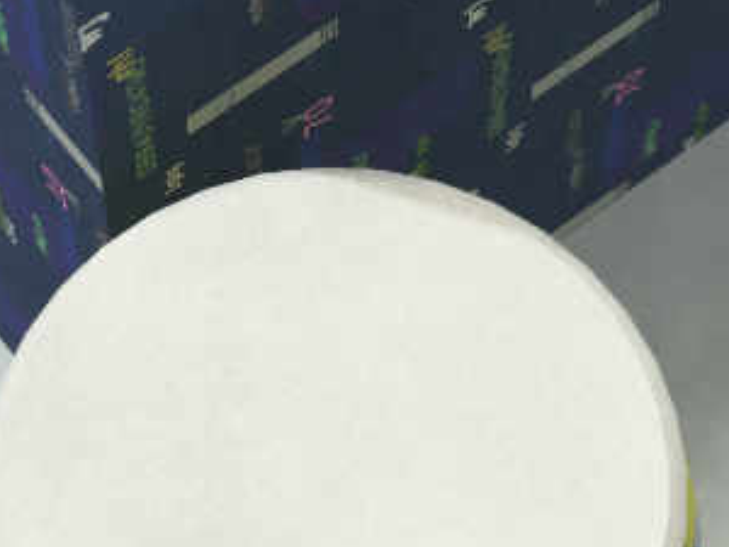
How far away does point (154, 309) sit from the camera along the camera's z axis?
369 millimetres

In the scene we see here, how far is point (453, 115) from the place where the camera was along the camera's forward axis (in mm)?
454

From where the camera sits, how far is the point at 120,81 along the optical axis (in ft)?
1.251

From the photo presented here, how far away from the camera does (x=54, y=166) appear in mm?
414

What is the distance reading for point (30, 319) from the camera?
486 millimetres
